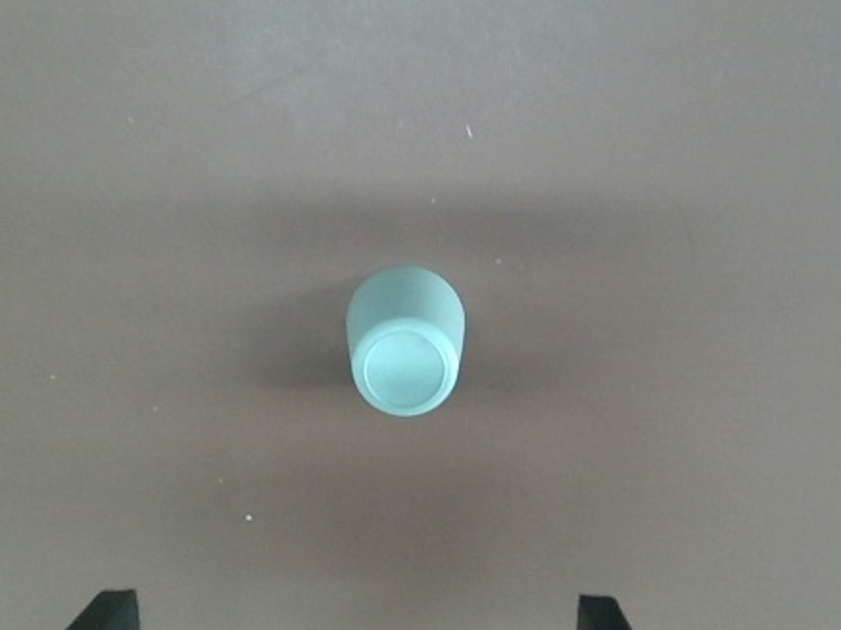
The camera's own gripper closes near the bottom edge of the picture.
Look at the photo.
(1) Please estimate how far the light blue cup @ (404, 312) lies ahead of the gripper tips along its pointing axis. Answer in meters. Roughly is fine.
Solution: 0.24
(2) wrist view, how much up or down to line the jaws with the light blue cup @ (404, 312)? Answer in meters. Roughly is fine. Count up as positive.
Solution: 0.05
